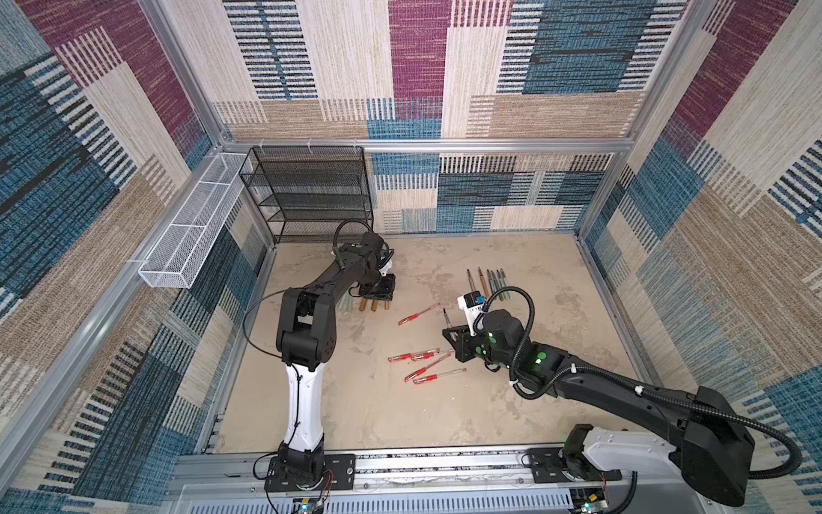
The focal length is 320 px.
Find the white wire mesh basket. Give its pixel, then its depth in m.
(173, 259), 0.713 m
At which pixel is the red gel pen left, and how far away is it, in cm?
(412, 357), 92.1 cm
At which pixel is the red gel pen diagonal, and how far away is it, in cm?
(421, 371), 89.7 cm
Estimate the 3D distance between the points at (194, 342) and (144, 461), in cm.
26.4
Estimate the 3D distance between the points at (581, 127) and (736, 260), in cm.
51.3
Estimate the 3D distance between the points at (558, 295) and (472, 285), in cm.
27.9
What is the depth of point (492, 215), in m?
1.214
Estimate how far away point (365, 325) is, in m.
0.993
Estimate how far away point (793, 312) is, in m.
0.567
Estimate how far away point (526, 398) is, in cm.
57.6
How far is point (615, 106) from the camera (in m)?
0.901
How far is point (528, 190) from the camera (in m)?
1.126
